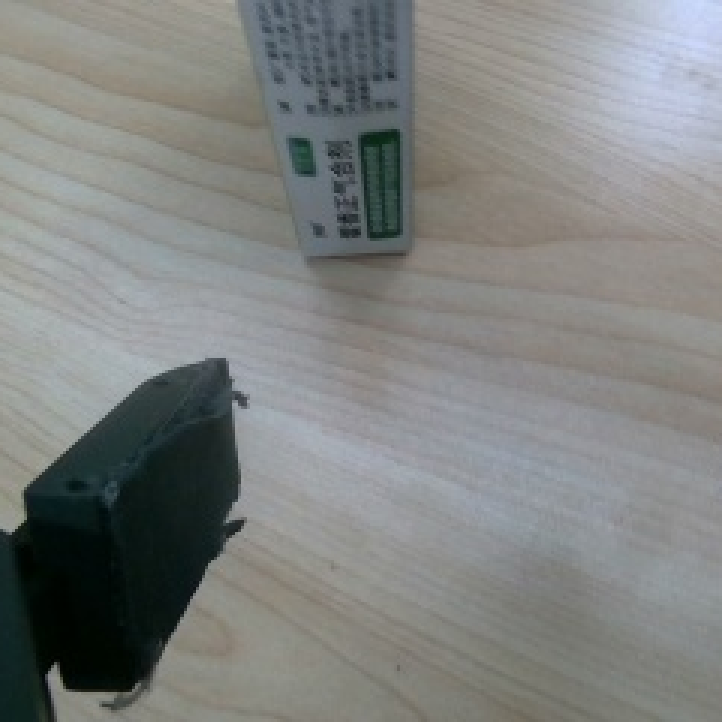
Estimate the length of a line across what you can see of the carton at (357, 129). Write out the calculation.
Actual size ≈ 2.6 cm
Edges: (272, 129), (410, 129)
Size in pixels = 410 − 272 = 138 px
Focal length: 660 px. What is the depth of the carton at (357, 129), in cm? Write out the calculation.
Distance from the camera = focal length × actual size ÷ size in pixels = 660 × 2.6 ÷ 138 = 12.4 cm
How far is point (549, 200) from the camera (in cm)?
17.6
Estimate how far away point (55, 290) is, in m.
0.157
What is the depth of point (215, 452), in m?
0.087
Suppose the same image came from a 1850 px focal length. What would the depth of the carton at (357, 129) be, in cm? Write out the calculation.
Distance from the camera = focal length × actual size ÷ size in pixels = 1850 × 2.6 ÷ 138 = 34.9 cm
